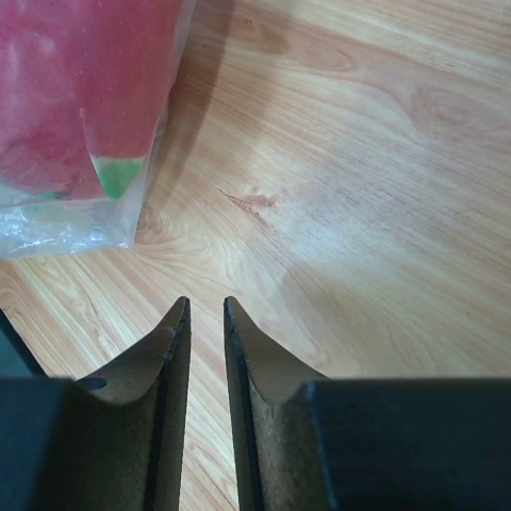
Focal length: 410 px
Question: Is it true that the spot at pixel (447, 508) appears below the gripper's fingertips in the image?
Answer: Yes.

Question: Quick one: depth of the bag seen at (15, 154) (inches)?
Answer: Around 6.1 inches.

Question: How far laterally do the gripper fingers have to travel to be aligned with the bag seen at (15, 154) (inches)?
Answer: 2.9 inches left.

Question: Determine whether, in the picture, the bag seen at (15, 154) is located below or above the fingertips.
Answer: Above.

